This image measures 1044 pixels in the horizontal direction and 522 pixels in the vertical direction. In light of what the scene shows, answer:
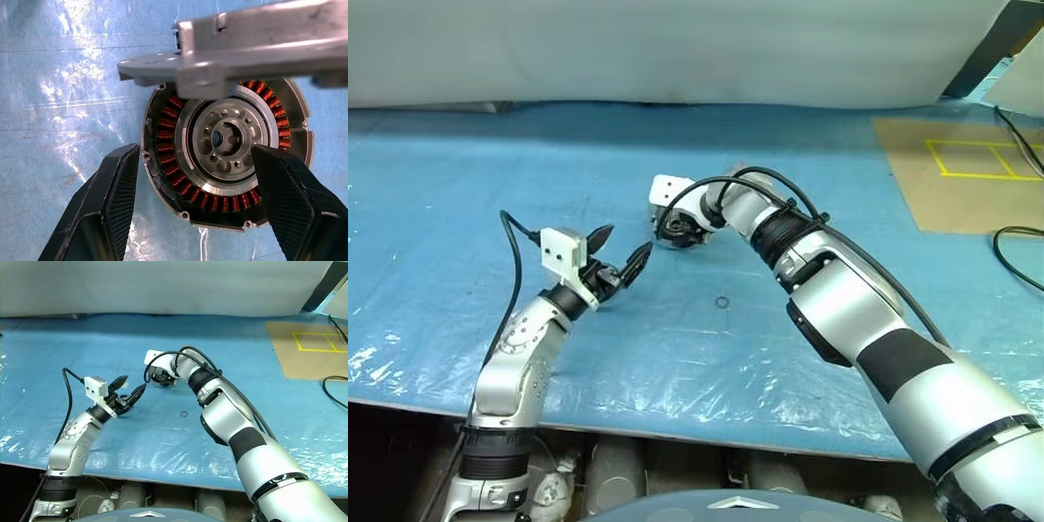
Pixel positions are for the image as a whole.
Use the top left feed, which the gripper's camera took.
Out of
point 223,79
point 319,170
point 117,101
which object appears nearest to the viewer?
point 223,79

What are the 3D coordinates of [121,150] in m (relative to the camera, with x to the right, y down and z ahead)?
(-0.022, 0.008, 0.092)

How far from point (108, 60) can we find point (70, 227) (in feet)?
0.339

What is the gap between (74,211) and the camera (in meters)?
0.060

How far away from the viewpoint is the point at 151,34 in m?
0.139

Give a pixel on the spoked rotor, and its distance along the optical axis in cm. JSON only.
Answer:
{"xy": [224, 139], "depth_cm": 11.7}

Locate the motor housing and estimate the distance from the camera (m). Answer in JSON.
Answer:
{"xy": [174, 162], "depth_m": 0.116}

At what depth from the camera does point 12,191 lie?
0.376 feet

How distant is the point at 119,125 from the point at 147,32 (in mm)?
63

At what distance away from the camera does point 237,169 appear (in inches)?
4.51

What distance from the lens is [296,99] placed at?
0.118 m

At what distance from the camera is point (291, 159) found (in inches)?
3.02

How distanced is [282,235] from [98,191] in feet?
0.211

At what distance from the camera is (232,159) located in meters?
0.115

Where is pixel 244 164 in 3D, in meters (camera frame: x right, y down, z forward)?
(0.039, 0.017, 0.115)

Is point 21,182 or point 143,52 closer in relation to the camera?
point 21,182

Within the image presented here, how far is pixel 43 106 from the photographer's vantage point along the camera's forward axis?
0.120 m

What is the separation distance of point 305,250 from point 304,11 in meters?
0.067

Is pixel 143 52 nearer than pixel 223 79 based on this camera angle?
No
